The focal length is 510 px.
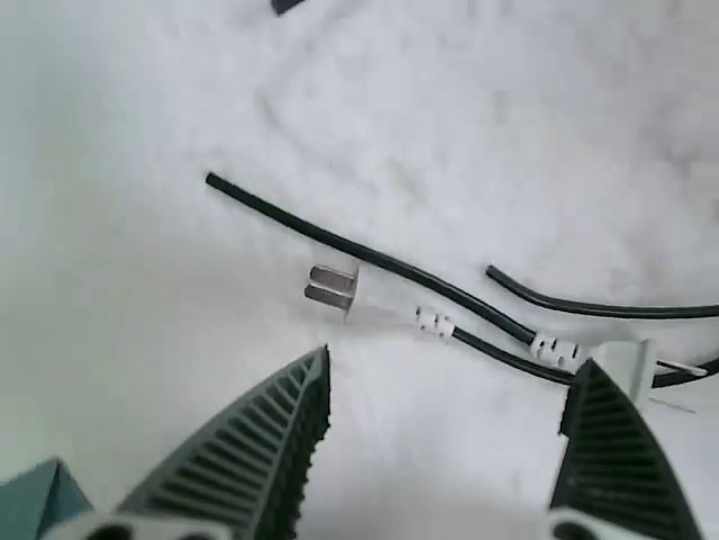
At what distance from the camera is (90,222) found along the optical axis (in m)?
0.20

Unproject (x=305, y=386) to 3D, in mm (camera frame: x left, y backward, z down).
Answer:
(12, -106, 24)

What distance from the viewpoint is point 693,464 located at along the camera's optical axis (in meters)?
0.18

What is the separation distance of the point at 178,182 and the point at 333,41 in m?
0.08

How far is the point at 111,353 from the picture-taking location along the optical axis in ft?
0.69

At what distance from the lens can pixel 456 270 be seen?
178 mm

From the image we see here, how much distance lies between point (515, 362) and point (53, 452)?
0.663 feet

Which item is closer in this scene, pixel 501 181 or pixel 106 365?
pixel 501 181

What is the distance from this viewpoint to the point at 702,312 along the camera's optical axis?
163 millimetres

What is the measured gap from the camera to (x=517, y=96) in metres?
0.16

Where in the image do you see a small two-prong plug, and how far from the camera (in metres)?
[331, 288], 0.172 metres

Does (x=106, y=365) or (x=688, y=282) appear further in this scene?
(x=106, y=365)

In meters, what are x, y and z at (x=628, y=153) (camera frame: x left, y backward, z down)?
(-0.085, -0.161, -0.037)

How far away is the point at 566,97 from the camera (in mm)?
161

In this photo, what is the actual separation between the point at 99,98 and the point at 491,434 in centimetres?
19.1

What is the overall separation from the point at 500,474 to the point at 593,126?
0.13m

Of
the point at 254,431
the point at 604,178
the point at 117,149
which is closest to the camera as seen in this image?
the point at 254,431

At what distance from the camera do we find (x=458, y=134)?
0.17m
